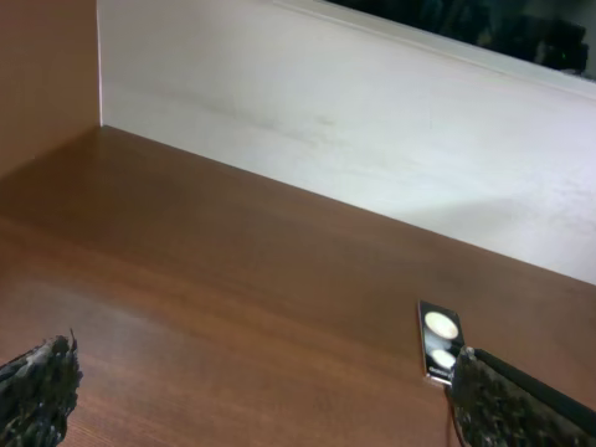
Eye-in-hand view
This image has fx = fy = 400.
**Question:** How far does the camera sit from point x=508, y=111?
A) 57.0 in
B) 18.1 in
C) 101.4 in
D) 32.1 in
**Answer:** D)

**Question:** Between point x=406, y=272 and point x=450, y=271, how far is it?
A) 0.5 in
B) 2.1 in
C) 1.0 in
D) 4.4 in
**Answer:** D)

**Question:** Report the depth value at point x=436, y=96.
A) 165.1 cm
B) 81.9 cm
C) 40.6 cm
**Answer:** B)

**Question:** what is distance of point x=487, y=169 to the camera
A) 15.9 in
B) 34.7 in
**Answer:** B)

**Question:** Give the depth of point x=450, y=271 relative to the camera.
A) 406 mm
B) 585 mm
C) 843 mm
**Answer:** C)

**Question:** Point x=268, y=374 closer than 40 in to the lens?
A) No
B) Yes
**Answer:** B)

